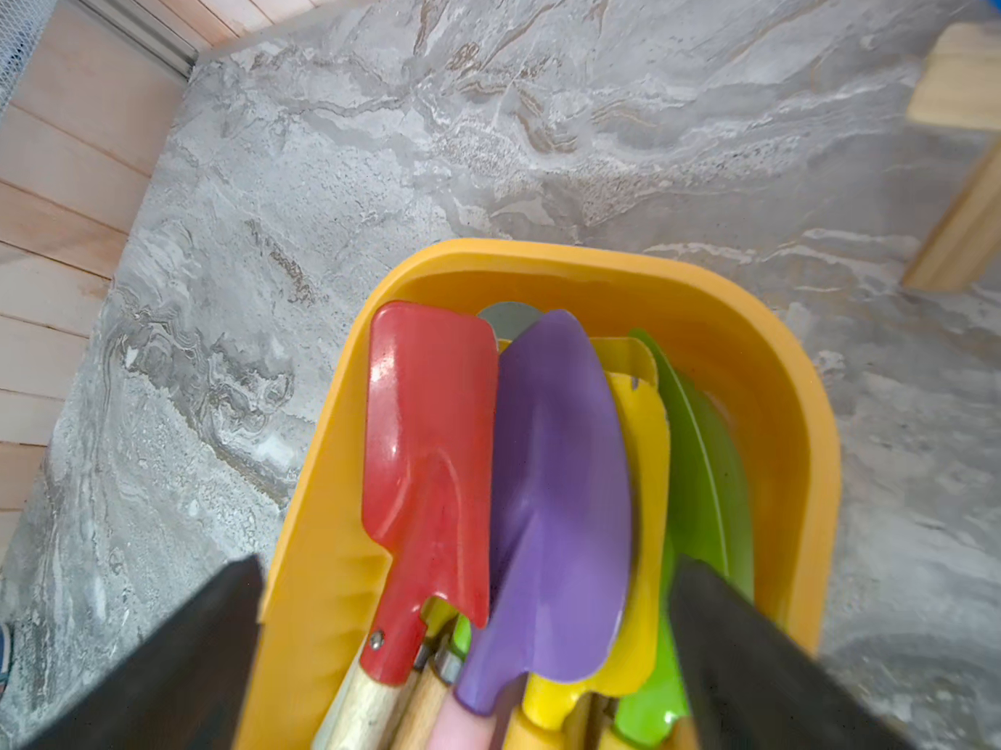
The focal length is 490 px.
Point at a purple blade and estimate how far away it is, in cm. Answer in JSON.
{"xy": [538, 548], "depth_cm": 13.1}
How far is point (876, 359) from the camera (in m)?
0.163
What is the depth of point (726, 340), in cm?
14.8
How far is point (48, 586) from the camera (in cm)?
39.6
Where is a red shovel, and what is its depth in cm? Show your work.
Location: (432, 389)
Edges: (407, 677), (446, 309)
Size in pixels = √((446 - 407)² + (677 - 309)²) = 370 px
Real size ≈ 11.5 cm
Distance from the camera = focal length · real size / size in pixels = 490 · 11.5 / 370 = 15.2 cm
